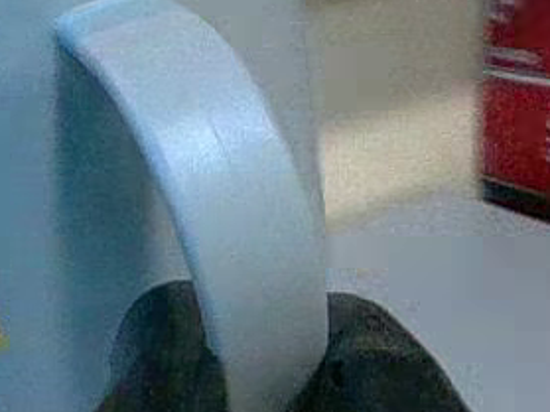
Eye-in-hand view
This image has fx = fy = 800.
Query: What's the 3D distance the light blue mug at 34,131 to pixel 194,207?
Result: 1.3 inches
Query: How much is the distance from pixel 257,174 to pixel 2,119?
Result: 1.5 inches
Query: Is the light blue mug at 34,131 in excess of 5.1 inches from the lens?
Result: No
